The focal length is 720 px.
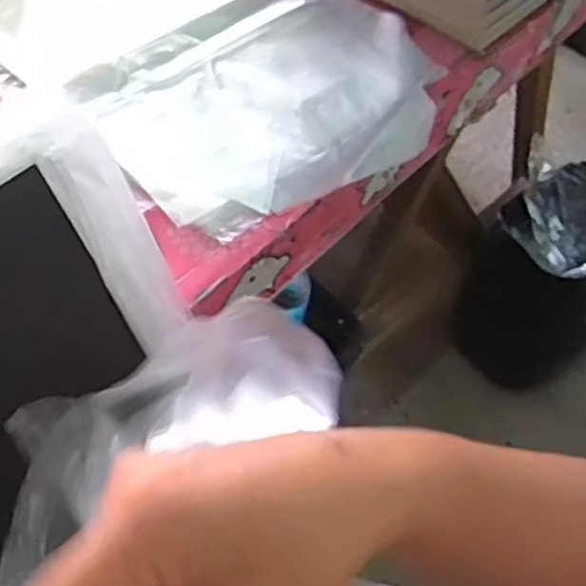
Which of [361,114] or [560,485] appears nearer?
[560,485]

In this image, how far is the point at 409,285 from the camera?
1390mm

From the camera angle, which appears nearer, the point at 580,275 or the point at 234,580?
the point at 234,580

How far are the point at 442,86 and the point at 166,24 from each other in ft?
0.886

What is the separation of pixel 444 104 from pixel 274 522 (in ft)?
1.714

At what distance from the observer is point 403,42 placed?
0.679 m

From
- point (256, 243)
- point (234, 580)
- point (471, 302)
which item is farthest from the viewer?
point (471, 302)

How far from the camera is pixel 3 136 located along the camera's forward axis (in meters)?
0.357

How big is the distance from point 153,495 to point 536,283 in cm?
130.7

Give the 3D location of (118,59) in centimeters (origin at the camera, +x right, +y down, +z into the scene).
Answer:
(-15.8, -21.2, 62.4)

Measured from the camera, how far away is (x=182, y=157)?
572mm

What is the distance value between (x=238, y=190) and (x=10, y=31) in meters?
0.288

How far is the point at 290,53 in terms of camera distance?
2.175 feet

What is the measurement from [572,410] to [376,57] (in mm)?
986

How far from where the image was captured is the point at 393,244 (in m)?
1.346

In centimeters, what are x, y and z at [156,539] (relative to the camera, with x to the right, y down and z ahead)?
(-3.7, 6.6, 19.6)

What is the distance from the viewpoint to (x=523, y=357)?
1.441m

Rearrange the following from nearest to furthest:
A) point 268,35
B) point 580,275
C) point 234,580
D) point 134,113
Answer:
point 234,580
point 134,113
point 268,35
point 580,275

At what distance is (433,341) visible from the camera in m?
1.441

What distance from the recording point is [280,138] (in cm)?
60.1

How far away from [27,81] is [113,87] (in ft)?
0.256

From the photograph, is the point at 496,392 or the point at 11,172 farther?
the point at 496,392

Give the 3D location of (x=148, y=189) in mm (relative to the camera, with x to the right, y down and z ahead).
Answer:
(-112, -80, 545)
